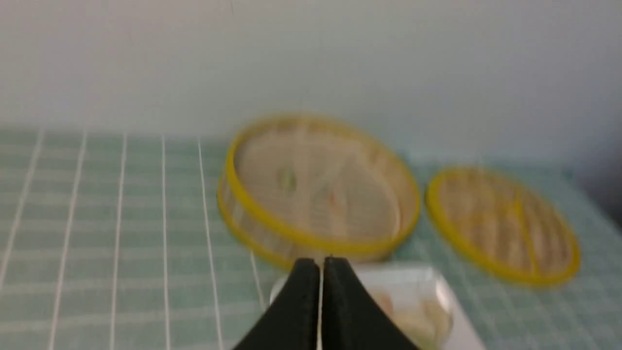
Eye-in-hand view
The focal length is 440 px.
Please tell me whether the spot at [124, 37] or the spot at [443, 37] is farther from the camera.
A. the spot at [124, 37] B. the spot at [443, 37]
B
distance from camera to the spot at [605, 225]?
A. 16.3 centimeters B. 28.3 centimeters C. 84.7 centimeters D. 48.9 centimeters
C
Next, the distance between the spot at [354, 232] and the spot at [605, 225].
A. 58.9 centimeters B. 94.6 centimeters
A
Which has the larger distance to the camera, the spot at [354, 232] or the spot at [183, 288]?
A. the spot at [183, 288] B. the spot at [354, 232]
B
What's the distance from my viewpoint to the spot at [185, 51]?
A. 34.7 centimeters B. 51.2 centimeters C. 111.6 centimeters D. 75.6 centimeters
B
